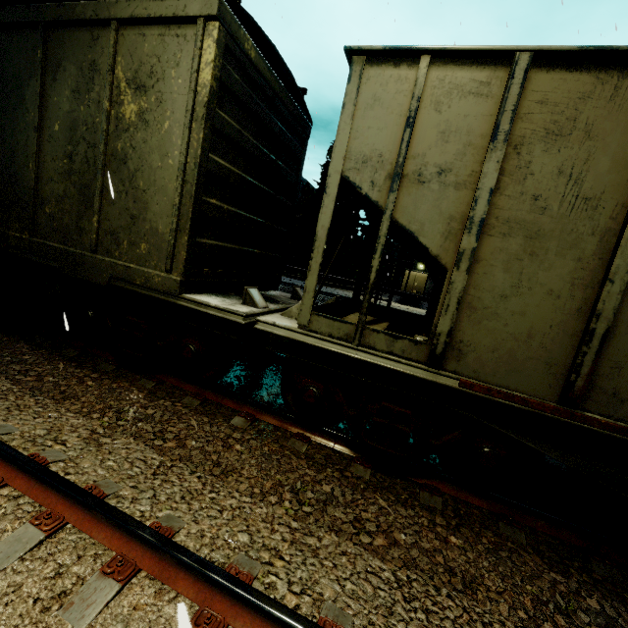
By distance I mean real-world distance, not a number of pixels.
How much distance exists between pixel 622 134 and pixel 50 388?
21.5ft

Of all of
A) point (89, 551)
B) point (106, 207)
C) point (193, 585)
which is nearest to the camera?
point (193, 585)

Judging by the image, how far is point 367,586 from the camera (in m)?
2.38

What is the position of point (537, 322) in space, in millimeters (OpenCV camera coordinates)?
(2009, 75, 2826)

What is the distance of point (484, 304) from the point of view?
2.95 metres

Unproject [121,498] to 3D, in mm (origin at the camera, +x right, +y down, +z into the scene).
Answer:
(-1596, 1531, 2600)

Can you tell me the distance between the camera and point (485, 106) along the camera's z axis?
2807mm

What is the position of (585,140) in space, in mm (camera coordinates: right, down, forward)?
(2248, -1435, 2602)

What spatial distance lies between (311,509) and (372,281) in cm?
232

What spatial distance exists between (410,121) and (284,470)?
3780mm

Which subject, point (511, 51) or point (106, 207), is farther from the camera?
point (106, 207)

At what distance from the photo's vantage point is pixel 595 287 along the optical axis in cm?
267

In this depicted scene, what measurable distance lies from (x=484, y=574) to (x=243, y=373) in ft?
14.0

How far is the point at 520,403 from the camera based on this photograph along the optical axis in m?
2.90

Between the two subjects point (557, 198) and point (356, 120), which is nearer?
point (557, 198)

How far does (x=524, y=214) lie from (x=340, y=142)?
1.88 meters

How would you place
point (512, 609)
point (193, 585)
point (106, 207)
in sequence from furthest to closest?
point (106, 207) > point (512, 609) > point (193, 585)

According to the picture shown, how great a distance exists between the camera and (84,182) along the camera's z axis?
4383 millimetres

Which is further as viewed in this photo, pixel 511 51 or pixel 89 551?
pixel 511 51

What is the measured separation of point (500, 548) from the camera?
2973 millimetres

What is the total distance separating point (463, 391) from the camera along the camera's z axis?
3061mm

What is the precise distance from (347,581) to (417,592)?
0.57m

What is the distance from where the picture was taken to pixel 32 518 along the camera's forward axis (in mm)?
2227
